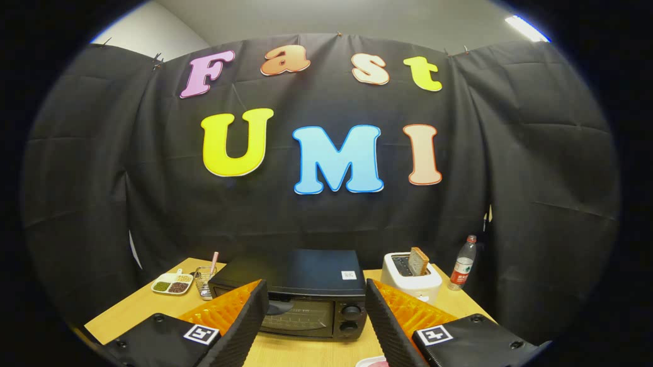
Could you estimate how far the plastic bottle near (463, 262) is from the camera? Reply in plain English. Answer: Along the camera's viewing axis, the plastic bottle near (463, 262) is 44.9 cm out.
Could you estimate how far the black toaster oven near (298, 293) is from the camera? Reply in plain English. Answer: Along the camera's viewing axis, the black toaster oven near (298, 293) is 30.5 cm out.
Could you estimate how far pixel (339, 337) is from the camera? Reply in plain English. Answer: Along the camera's viewing axis, pixel (339, 337) is 30.3 cm out.
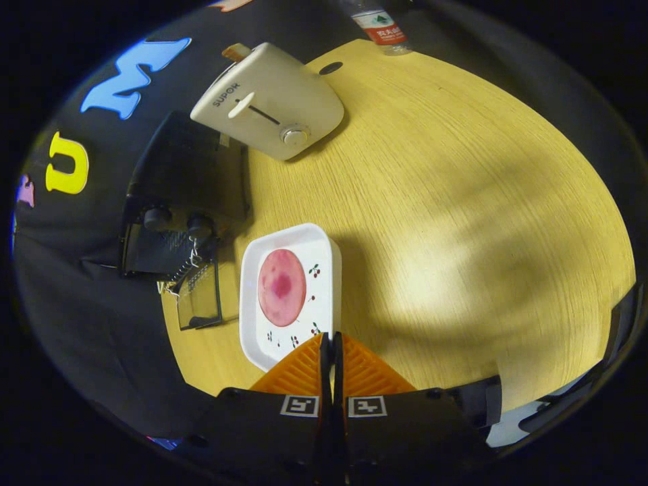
Could you estimate how far the black toaster oven near (187, 196) is from the camera? Reply in plain English. Answer: Along the camera's viewing axis, the black toaster oven near (187, 196) is 23.8 cm out.
Could you estimate how far the white toaster near (269, 101) is from the camera? Reply in plain English. Answer: Along the camera's viewing axis, the white toaster near (269, 101) is 18.0 cm out.
Could you estimate how far the table near (454, 202) is from the camera? Reply in plain English. Answer: Along the camera's viewing axis, the table near (454, 202) is 15.6 cm out.
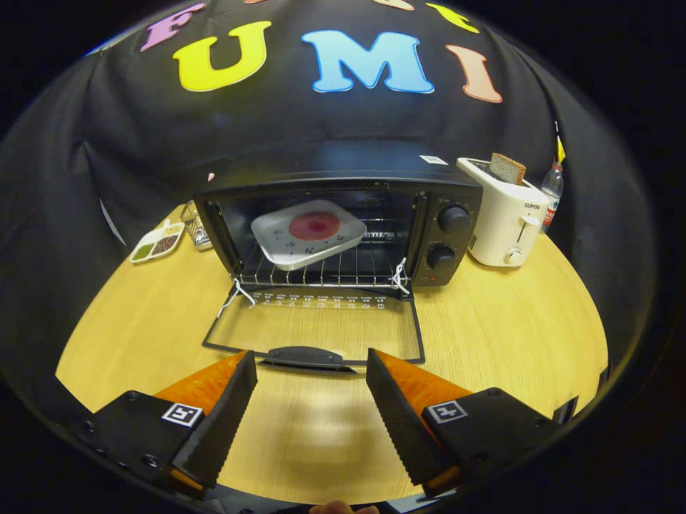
Could you estimate how far the rack near (337, 270) is from the camera? Reply in plain English. Answer: Along the camera's viewing axis, the rack near (337, 270) is 31.3 cm out.
Could you estimate how far the tilted pale plate near (308, 232) is from the camera? Reply in plain English. Answer: Along the camera's viewing axis, the tilted pale plate near (308, 232) is 34.3 cm out.
Could you estimate how far the worktop near (137, 322) is from the camera? Reply in plain English. Answer: Along the camera's viewing axis, the worktop near (137, 322) is 24.5 cm out.
